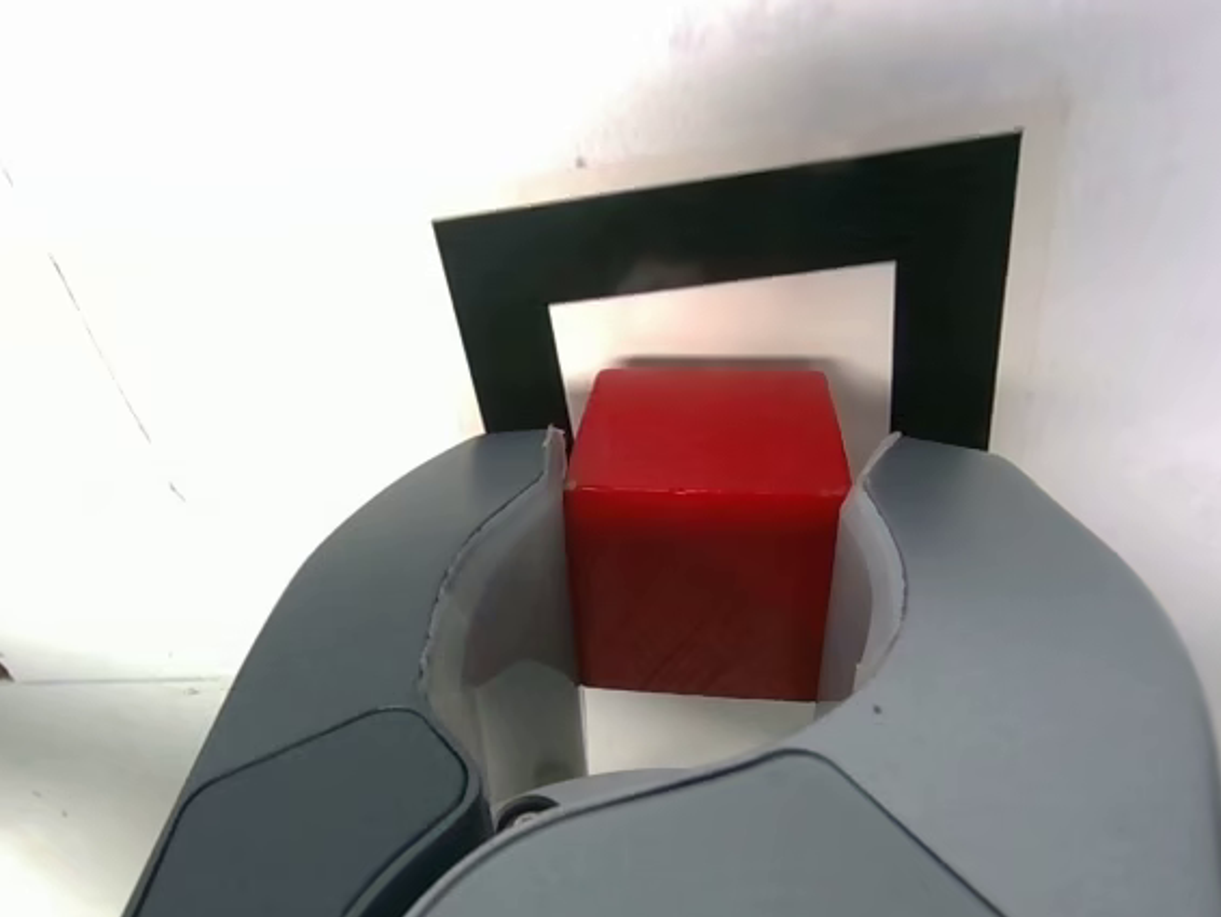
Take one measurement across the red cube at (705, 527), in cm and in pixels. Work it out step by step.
True size ≈ 5.6 cm
Edge pixels: (699, 694), (711, 370)
Size in pixels = sqrt((711 - 699)^2 + (694 - 370)^2) = 324 px
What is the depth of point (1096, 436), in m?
0.157
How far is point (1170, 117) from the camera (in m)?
0.127
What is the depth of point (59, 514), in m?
0.205
